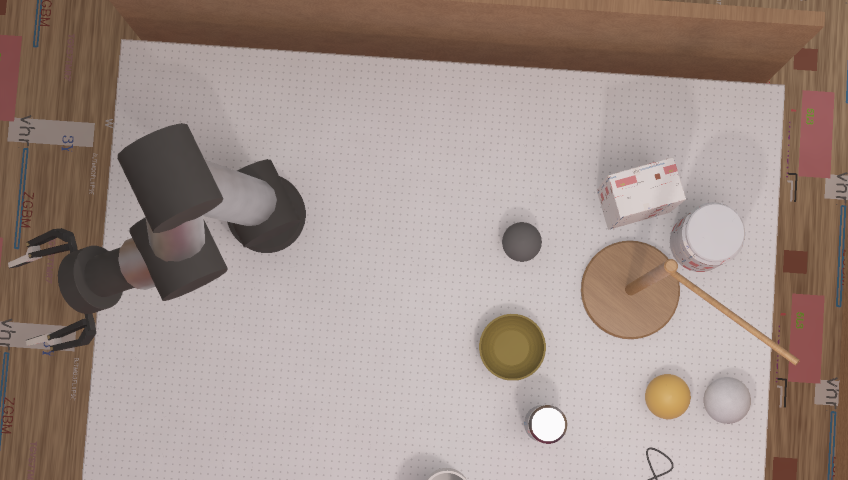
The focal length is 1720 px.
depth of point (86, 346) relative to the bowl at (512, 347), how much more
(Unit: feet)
2.3
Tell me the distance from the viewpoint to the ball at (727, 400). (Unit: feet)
7.9
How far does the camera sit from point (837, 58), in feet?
10.6
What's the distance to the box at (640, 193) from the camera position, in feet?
7.7
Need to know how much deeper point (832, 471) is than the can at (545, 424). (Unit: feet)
2.7
